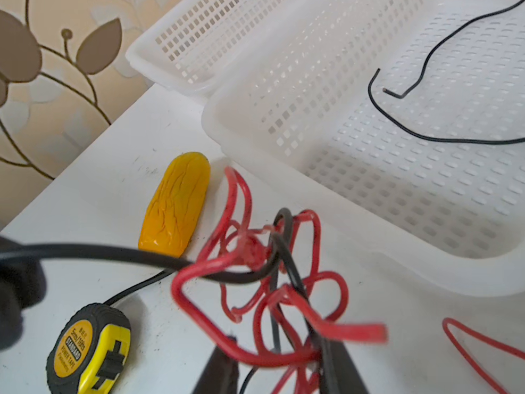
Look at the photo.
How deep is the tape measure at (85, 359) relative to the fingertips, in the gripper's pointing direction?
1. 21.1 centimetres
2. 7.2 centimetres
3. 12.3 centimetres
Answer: 3.
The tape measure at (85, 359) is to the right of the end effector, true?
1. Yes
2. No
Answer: 2.
